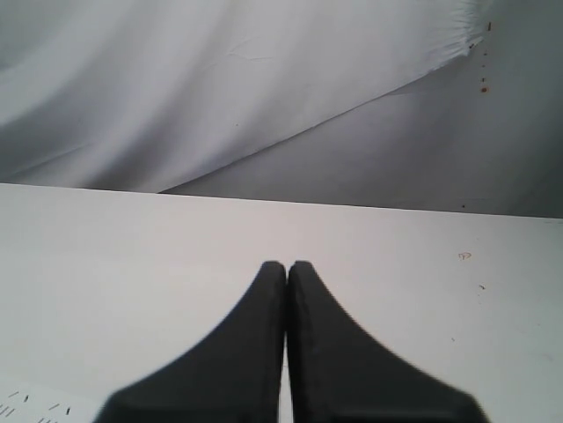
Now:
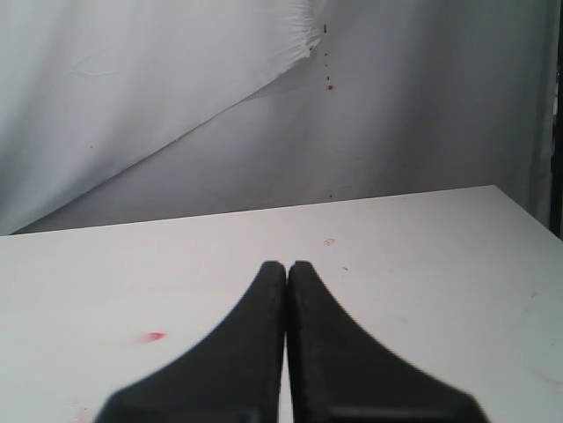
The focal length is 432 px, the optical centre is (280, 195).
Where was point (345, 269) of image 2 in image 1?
[481, 287]
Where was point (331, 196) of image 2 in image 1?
[464, 206]
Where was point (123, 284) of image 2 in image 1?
[253, 256]
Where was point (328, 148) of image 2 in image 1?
[470, 155]
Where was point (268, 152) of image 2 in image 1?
[403, 151]
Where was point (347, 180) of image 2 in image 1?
[486, 192]
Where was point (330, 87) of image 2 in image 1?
[484, 90]
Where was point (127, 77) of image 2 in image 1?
[279, 62]
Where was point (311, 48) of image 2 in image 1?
[472, 46]
